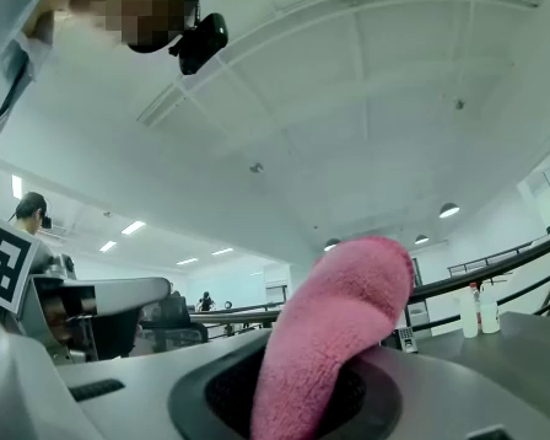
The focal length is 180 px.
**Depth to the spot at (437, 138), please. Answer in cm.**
Approximately 283.0cm.

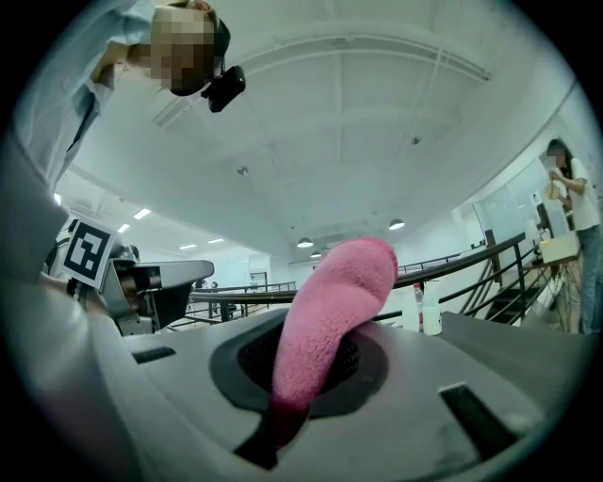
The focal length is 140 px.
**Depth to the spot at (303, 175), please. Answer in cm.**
Approximately 338.4cm.

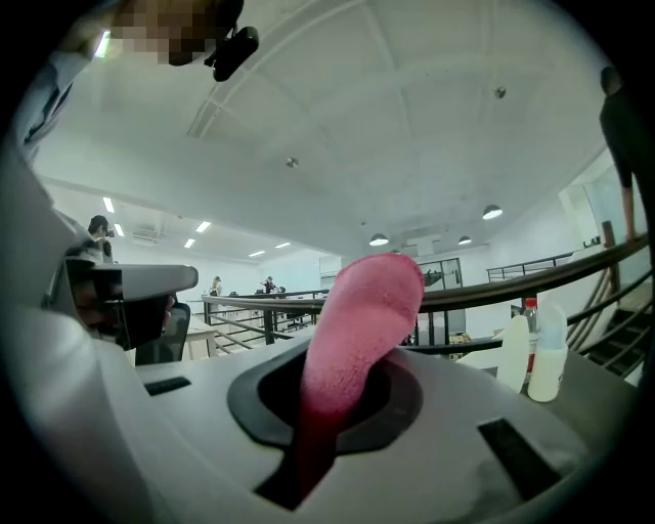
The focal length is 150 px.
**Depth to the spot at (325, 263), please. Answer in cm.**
Approximately 638.8cm.

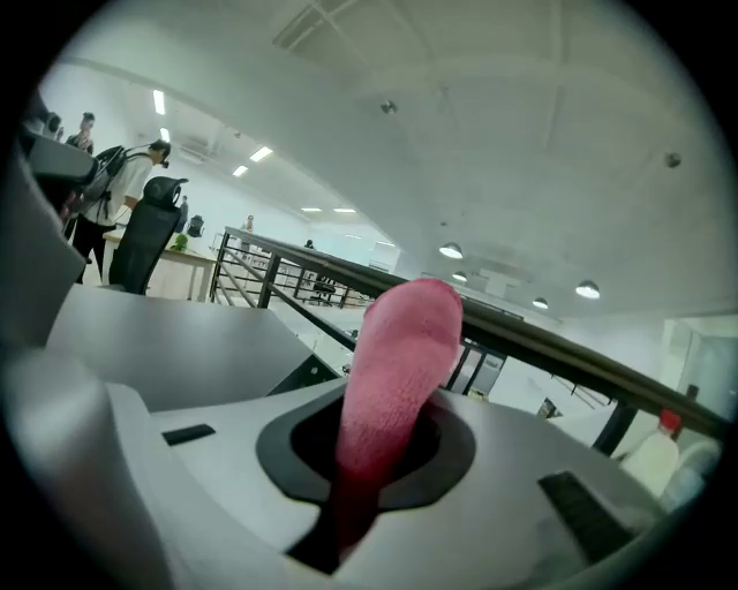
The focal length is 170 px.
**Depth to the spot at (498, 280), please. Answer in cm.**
Approximately 489.5cm.

